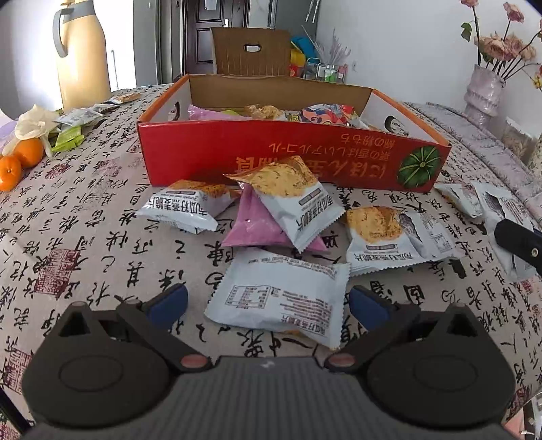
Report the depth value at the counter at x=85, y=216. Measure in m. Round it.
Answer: 0.20 m
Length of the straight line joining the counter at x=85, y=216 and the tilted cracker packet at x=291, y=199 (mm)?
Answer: 196 mm
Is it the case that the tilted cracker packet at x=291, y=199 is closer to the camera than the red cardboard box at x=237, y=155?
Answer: yes
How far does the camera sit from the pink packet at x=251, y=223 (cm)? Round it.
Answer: 18 cm
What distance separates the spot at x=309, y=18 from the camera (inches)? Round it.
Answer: 86 in
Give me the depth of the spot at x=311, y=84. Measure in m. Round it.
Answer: 0.38 m
